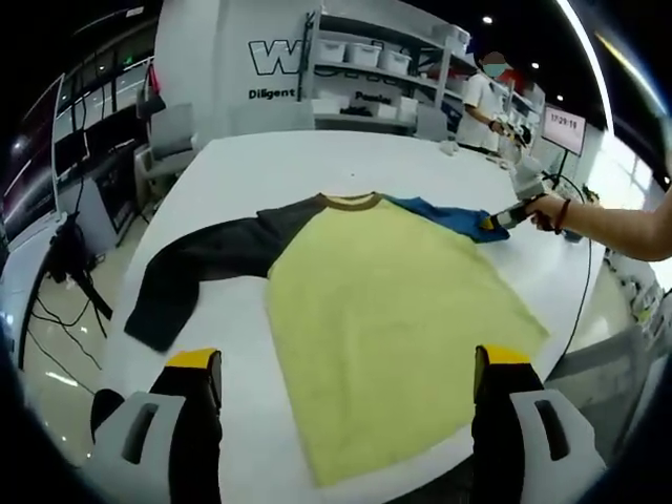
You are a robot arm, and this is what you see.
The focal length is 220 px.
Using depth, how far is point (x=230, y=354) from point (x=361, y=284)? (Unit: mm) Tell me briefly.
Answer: My estimate is 177 mm.
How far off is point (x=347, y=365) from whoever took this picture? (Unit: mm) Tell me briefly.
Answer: It's about 199 mm away.
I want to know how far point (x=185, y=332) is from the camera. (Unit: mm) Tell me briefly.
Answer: Roughly 197 mm.
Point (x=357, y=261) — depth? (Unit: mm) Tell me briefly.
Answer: 308 mm from the camera.
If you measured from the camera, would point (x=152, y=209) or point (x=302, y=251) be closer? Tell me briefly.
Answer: The nearer one is point (x=302, y=251).
